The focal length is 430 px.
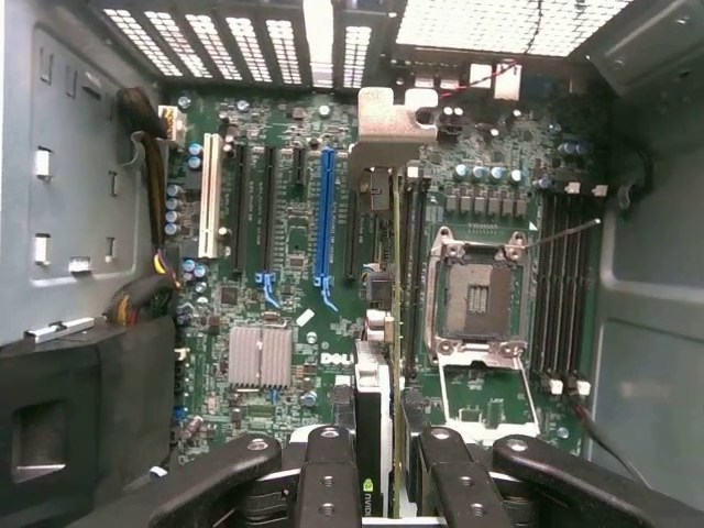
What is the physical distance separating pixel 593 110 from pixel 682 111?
71 mm

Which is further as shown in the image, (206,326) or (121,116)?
(206,326)

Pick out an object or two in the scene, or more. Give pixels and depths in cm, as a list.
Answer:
- motherboard (292, 235): 31.5 cm
- gpu (372, 402): 13.3 cm

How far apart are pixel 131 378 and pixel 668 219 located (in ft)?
1.077

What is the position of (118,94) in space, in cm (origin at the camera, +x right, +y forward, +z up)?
(-13.1, 24.2, 9.9)

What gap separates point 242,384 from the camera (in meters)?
0.312

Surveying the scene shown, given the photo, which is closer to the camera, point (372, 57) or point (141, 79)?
point (372, 57)

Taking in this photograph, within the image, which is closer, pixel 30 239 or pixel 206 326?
pixel 30 239

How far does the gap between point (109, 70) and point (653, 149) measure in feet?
1.107

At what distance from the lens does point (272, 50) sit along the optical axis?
0.816 feet

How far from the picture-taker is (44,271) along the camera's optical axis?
0.643 ft

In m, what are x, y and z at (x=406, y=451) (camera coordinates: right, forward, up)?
(0.016, 0.123, -0.052)

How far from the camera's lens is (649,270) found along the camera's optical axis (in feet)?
0.914

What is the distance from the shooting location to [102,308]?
24.7 cm

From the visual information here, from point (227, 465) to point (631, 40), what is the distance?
286 mm

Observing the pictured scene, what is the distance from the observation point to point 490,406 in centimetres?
32.6

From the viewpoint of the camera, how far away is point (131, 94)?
0.792ft

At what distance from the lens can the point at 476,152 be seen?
1.042 feet
